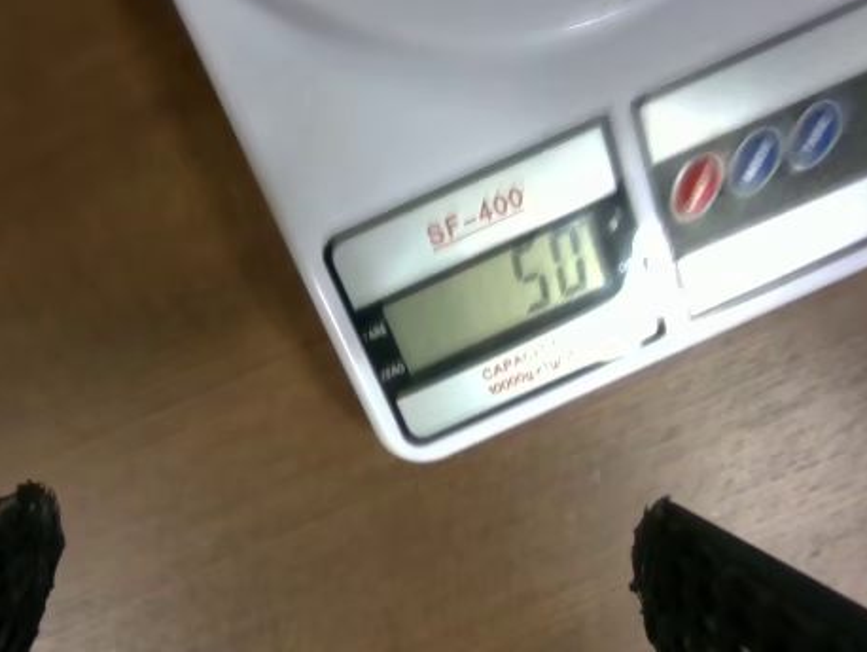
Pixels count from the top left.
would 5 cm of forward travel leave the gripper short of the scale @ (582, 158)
Yes.
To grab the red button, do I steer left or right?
Right.
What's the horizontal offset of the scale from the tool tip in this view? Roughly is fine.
Right 5 cm.
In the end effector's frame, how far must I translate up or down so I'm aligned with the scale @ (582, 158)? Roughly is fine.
Up 4 cm.
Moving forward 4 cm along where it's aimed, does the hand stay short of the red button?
Yes.
